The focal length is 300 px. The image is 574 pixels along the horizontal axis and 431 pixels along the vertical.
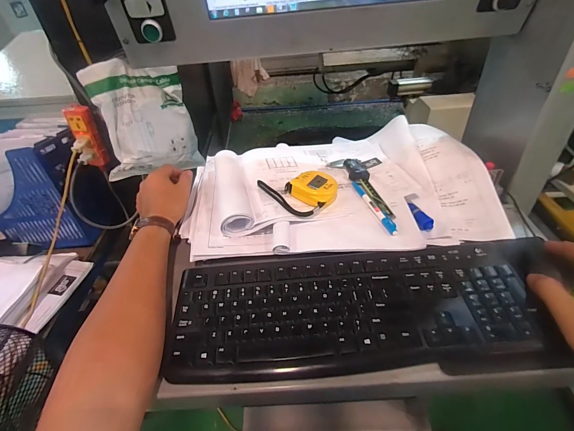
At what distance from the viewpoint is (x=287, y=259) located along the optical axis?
0.427 m

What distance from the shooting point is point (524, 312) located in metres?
0.354

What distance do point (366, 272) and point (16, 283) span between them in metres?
0.853

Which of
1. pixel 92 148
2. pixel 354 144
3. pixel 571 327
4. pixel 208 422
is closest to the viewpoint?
pixel 571 327

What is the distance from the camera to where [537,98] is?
0.477 meters

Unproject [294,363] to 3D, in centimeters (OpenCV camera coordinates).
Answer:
(0.9, 16.6, 33.9)

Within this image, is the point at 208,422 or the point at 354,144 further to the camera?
the point at 208,422

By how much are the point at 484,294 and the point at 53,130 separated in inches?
44.71

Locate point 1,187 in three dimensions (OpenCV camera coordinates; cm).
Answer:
(-78.3, -7.7, 80.7)

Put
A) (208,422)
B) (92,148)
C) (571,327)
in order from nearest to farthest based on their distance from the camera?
(571,327) → (92,148) → (208,422)

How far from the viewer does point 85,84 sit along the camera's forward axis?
633mm

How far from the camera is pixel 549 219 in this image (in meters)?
1.193

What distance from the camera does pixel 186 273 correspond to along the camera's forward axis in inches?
17.11

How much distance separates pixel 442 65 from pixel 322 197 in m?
2.113

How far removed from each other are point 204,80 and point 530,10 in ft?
7.353

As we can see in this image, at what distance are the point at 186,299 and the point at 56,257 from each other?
0.673 m

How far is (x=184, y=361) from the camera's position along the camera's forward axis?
34.1cm

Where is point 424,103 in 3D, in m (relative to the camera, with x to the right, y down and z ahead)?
(0.658, -0.537, 1.477)

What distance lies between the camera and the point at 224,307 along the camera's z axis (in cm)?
38.3

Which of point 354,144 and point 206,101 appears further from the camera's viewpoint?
point 206,101

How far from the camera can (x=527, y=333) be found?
34.0cm

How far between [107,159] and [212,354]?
0.749 meters

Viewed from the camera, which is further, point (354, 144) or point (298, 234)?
point (354, 144)
